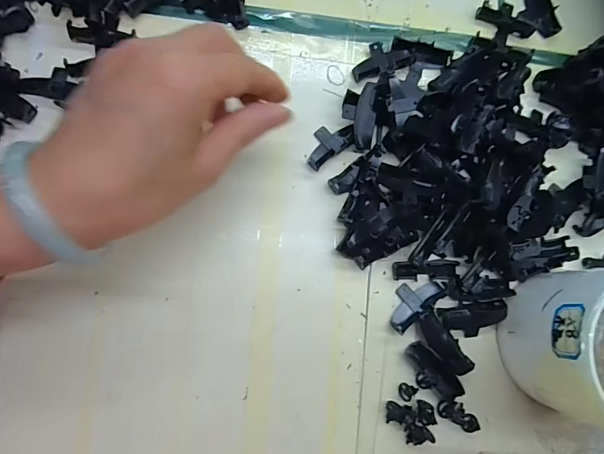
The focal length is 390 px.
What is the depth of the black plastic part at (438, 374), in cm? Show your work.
Opposite edges: (408, 345), (461, 396)
Physical size ~ 4.5 cm
Apparent size = sqrt((461 - 408)**2 + (396 - 345)**2) = 74 px
Depth = focal length * physical size / apparent size = 390 * 4.5 / 74 = 23.7 cm
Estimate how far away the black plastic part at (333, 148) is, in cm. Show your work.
Opposite edges: (307, 160), (353, 124)
Physical size ~ 3.8 cm
Apparent size = sqrt((353 - 307)**2 + (160 - 124)**2) = 58 px
Depth = focal length * physical size / apparent size = 390 * 3.8 / 58 = 25.6 cm
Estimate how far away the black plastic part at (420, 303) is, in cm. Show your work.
Opposite edges: (390, 325), (438, 283)
Physical size ~ 4.0 cm
Apparent size = sqrt((438 - 390)**2 + (325 - 283)**2) = 64 px
Depth = focal length * physical size / apparent size = 390 * 4.0 / 64 = 24.4 cm
